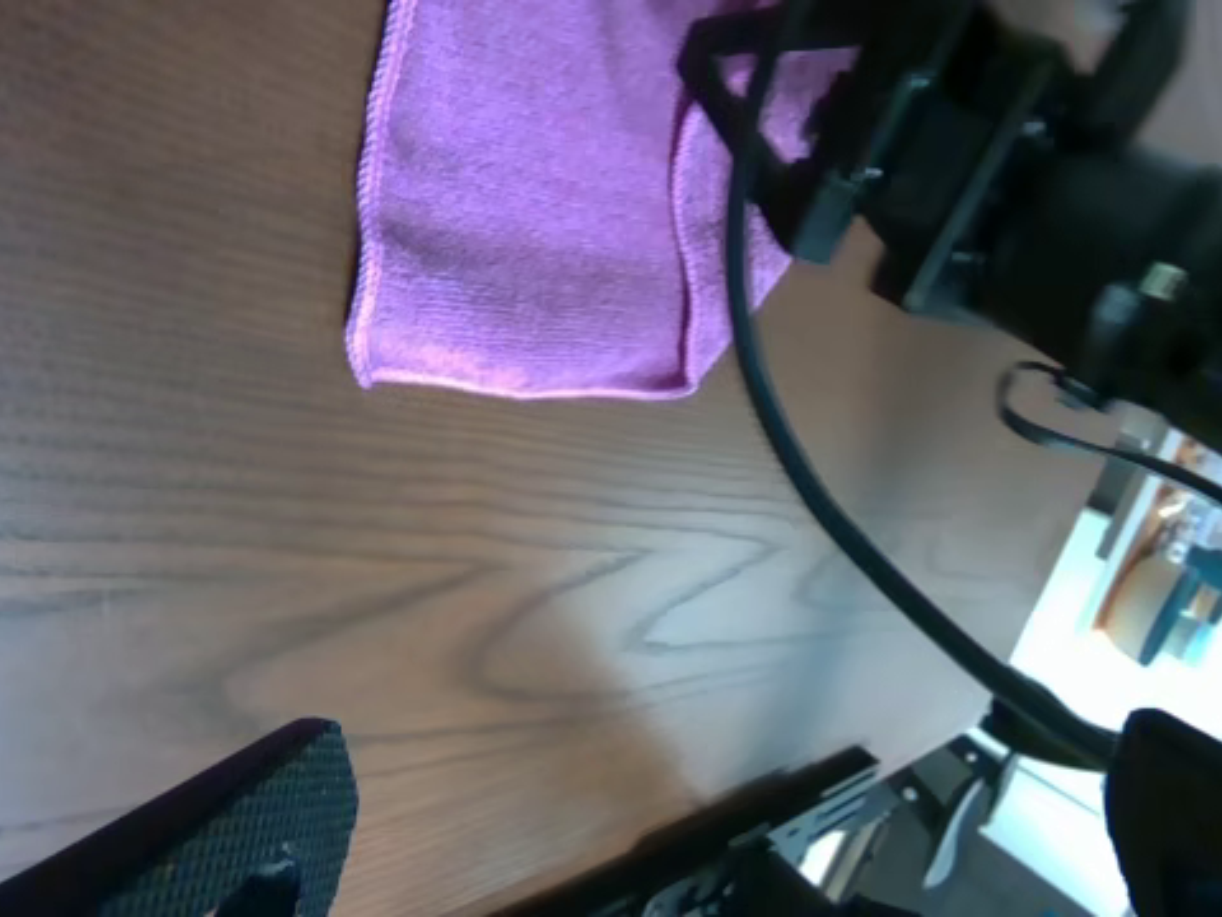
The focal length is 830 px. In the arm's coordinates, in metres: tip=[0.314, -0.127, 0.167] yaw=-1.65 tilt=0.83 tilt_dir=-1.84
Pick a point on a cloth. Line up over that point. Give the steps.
Cloth: pixel (546, 164)
Spot straight below the gripper: (165, 309)
Offset right in the image ≈ 0.113 m
Offset up in the image ≈ 0.014 m
Image right, in the arm's axes = (cos(yaw), sin(yaw)) = (cos(-1.65), sin(-1.65)) = (-0.079, -0.997)
Image up, in the arm's axes = (-sin(yaw), cos(yaw)) = (0.997, -0.079)
Move = offset right × image right + offset up × image up = 0.113 × (-0.079, -0.997) + 0.014 × (0.997, -0.079) = (0.005, -0.114) m
New position = tip + move = (0.314, -0.127) + (0.005, -0.114) = (0.319, -0.241) m
Distance to move = √(0.005² + (-0.114)²) = 0.114 m
Already lined up (within 0.02 m)? 0.114 ≥ 0.02, so no
